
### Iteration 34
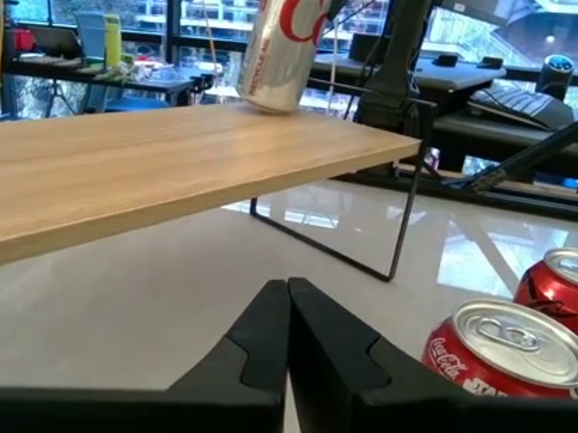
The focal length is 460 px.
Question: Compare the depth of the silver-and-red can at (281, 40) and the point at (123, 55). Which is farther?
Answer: point at (123, 55)


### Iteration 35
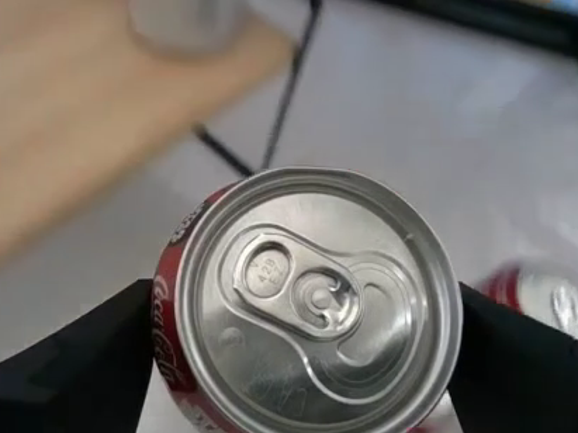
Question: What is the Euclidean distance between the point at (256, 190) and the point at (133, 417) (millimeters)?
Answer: 54

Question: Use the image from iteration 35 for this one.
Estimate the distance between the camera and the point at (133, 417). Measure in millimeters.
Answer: 90

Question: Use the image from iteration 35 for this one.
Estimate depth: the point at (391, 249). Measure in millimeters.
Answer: 95

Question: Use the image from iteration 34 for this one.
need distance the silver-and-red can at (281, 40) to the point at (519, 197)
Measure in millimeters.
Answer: 510

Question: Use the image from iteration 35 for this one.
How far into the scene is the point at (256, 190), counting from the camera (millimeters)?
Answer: 92

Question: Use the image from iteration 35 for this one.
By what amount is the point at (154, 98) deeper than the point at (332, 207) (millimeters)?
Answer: 132

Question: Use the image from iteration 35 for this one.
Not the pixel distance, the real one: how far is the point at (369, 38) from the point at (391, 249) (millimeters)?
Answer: 491

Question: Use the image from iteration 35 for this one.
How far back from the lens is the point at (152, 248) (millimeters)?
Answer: 346

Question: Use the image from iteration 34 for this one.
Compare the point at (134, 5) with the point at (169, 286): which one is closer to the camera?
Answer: point at (169, 286)

